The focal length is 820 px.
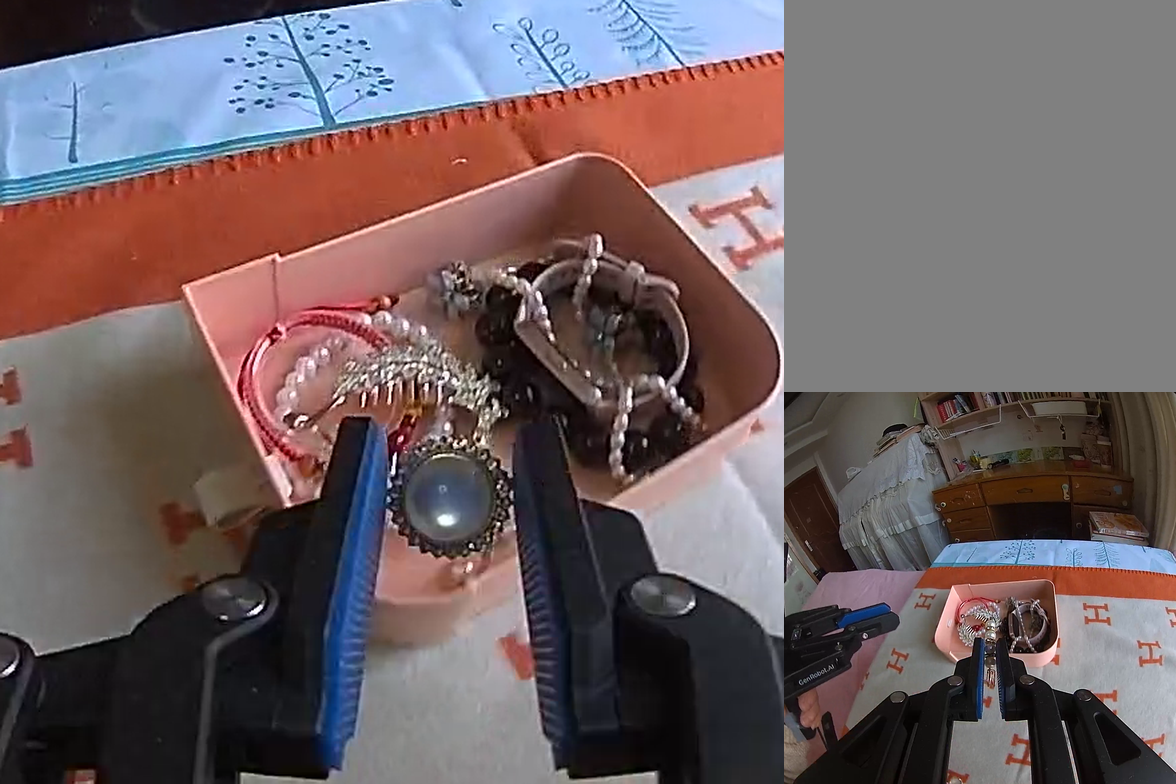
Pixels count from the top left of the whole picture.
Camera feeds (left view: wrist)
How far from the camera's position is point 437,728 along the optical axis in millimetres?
242

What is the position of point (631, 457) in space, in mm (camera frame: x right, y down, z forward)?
(82, 25, 278)

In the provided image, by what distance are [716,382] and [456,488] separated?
0.196m

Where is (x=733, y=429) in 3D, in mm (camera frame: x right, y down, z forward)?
(107, 15, 246)

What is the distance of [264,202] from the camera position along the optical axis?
13.76 inches

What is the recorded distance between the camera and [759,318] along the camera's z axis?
27.0 centimetres

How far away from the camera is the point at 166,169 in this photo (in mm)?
358

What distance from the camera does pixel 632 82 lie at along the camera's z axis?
0.403 metres

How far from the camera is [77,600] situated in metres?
0.257

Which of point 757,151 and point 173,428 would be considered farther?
point 757,151

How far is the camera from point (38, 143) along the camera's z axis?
14.47 inches

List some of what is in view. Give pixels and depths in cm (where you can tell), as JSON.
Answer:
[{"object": "silver leaf brooch", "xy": [399, 378], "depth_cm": 28.7}, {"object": "round moonstone brooch", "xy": [448, 499], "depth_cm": 13.0}, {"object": "pink tray", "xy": [719, 411]}]

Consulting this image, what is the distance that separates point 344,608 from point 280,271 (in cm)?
20.3

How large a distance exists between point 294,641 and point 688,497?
0.232 m

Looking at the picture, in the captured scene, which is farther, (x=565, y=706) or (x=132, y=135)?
(x=132, y=135)

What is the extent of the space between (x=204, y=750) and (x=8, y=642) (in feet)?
0.088

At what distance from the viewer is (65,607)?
255mm

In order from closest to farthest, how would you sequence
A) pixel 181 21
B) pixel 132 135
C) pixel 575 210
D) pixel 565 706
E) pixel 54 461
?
pixel 565 706 < pixel 54 461 < pixel 575 210 < pixel 132 135 < pixel 181 21
